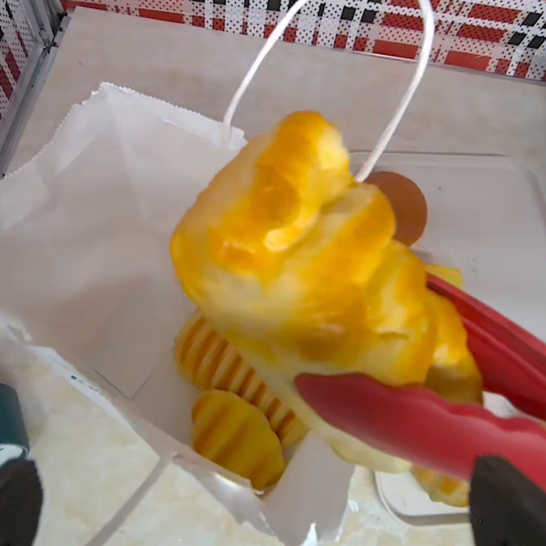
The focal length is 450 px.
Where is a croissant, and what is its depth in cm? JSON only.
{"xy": [300, 279], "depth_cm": 11.6}
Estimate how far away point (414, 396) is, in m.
0.119
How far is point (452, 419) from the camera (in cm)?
11.7
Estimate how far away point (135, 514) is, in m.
0.391
